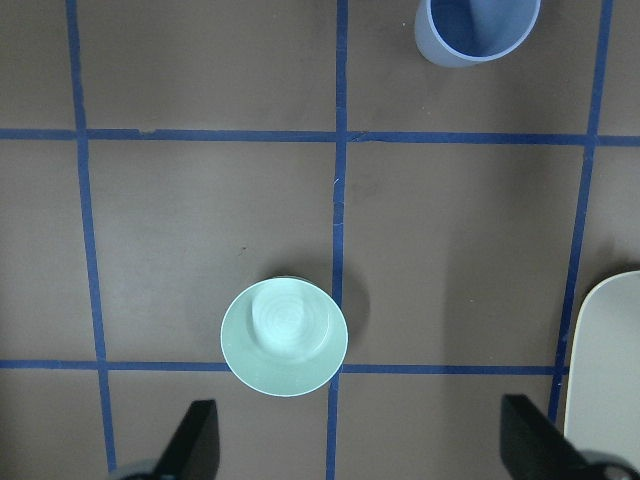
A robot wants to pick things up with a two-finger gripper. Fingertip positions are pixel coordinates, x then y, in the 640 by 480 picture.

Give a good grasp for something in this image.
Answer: [[277, 349], [280, 398]]

